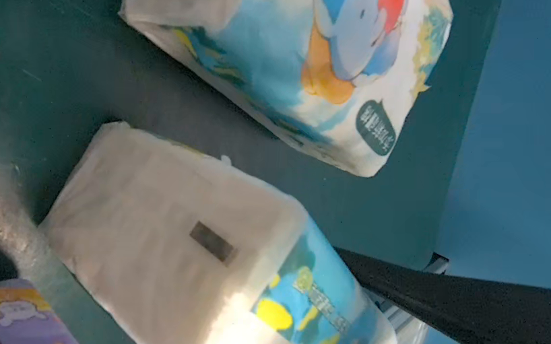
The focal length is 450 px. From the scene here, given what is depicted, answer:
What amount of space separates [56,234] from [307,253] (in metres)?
0.09

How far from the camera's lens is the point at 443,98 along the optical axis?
0.44m

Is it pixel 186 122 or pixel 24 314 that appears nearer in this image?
pixel 24 314

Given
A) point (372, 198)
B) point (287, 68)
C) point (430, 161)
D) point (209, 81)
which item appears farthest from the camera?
point (430, 161)

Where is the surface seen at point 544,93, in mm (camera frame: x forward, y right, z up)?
(474, 226, 68)

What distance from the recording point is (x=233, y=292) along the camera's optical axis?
0.12 m

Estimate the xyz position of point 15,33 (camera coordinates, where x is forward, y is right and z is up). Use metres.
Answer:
(0.128, -0.083, 0.042)

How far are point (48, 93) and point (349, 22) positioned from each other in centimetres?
10.8

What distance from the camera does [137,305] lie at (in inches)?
5.19

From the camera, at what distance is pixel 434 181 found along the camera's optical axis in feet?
1.65

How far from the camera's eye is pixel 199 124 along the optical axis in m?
0.21

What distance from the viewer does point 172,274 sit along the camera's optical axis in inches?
5.10

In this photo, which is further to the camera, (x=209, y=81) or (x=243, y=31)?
(x=209, y=81)

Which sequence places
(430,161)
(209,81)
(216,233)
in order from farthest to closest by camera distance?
(430,161) > (209,81) > (216,233)

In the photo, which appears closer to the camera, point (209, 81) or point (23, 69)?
point (23, 69)

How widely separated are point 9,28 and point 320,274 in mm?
120

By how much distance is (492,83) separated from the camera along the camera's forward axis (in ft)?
1.60

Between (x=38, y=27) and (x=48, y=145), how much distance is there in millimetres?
41

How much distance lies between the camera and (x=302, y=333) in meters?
0.15

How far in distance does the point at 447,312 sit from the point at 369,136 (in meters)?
0.07

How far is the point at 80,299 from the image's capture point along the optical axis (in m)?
0.19

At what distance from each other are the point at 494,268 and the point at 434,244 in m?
0.06

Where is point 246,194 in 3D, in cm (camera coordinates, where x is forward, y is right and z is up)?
(13.0, -0.9, -0.6)
